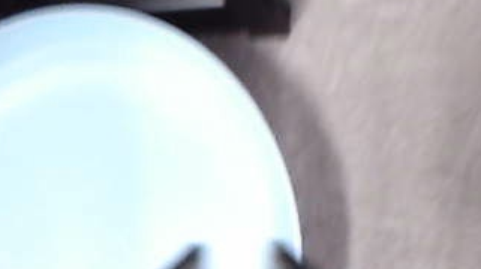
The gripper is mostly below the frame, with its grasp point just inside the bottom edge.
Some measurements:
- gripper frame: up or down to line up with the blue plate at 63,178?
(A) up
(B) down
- B
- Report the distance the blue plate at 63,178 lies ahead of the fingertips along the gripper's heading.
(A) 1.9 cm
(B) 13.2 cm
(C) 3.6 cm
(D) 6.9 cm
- B
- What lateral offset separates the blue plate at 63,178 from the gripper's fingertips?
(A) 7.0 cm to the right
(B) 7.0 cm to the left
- B
